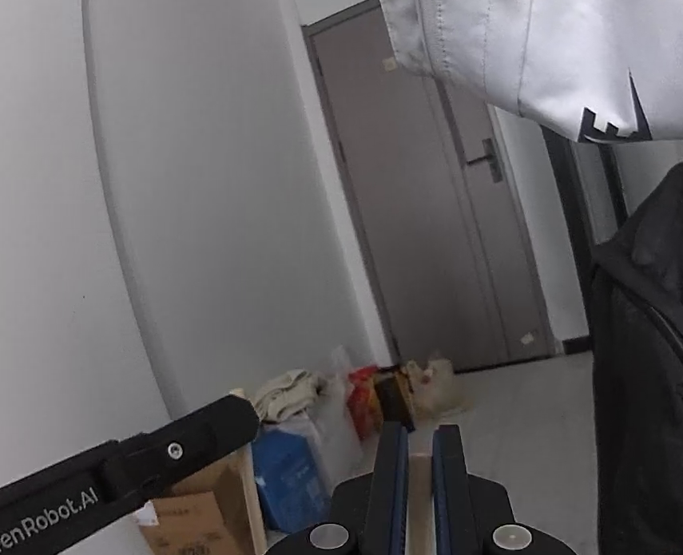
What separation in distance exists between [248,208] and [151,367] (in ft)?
2.654

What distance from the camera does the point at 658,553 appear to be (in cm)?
22.2

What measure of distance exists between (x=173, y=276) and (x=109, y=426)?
0.534m

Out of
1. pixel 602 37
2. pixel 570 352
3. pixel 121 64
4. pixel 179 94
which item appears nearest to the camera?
pixel 602 37

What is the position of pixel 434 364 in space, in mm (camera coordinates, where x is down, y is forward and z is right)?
(359, 1989, 383)

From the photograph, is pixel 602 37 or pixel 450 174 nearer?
pixel 602 37

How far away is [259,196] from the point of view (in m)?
2.006

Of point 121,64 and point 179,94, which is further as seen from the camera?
point 179,94

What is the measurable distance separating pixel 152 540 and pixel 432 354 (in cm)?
179.1

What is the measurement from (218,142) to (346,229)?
0.914 m

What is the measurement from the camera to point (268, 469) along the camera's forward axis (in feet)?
3.993

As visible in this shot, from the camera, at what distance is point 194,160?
1685 mm

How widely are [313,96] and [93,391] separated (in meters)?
1.911

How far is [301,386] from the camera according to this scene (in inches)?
56.12

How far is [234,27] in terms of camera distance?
2.047 m

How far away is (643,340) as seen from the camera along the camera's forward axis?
236 millimetres

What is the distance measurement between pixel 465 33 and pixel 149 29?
1.736 meters

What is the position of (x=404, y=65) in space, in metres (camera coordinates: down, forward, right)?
(-0.135, 0.293, 0.036)

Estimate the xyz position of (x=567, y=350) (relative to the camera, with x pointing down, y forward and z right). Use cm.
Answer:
(34.3, 216.0, 107.2)

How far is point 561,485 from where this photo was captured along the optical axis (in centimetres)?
113.7

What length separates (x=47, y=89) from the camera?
3.698ft

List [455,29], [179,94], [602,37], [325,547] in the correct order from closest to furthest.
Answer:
1. [325,547]
2. [602,37]
3. [455,29]
4. [179,94]

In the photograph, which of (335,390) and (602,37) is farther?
(335,390)
